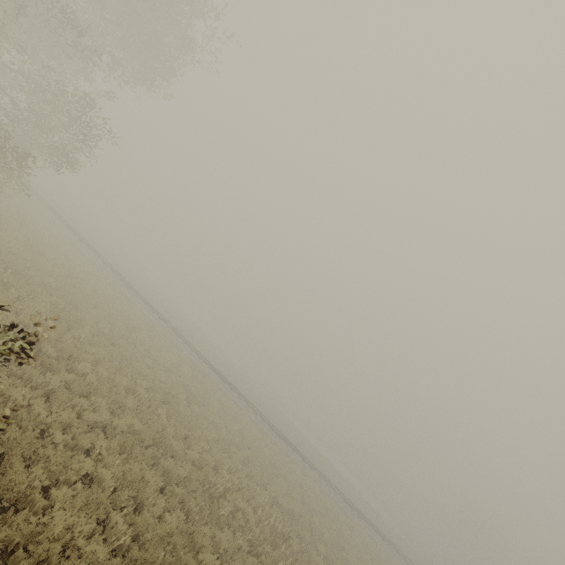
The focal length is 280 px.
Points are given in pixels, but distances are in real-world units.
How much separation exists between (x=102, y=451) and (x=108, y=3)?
21000mm

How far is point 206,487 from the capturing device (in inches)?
409

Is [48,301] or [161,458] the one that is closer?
[161,458]

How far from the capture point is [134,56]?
17.5 m

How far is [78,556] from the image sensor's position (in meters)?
5.21

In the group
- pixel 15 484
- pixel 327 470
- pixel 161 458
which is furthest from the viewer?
pixel 327 470

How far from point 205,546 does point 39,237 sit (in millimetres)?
20413

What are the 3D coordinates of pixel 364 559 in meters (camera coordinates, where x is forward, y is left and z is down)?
(18.50, -5.35, 18.12)

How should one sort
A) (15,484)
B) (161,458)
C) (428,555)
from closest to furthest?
1. (15,484)
2. (161,458)
3. (428,555)

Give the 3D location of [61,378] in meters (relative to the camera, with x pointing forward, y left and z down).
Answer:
(8.91, 6.97, 3.02)

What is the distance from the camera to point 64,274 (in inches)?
653

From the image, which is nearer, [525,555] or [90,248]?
[90,248]

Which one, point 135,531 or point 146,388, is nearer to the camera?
point 135,531

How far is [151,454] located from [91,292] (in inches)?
508

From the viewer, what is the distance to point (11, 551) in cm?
473

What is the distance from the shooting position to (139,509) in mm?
7500

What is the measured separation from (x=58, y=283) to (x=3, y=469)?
11.9 metres

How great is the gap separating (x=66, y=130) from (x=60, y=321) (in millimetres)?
14104

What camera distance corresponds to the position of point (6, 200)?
18.9m
